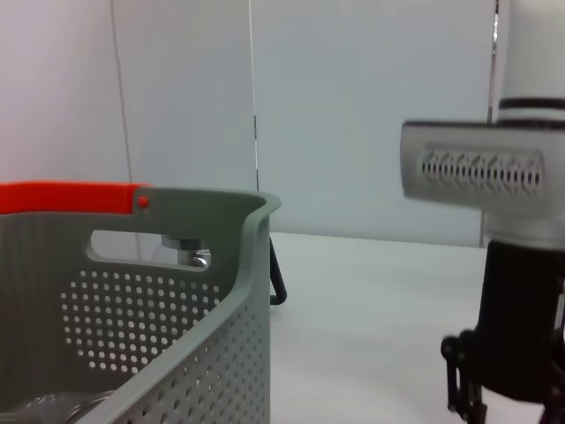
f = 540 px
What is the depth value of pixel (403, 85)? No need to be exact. 85 centimeters
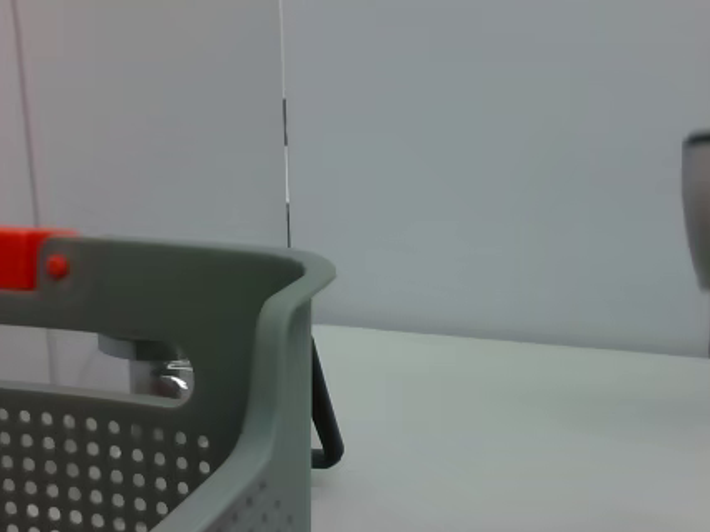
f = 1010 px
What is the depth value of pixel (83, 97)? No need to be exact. 64 centimeters
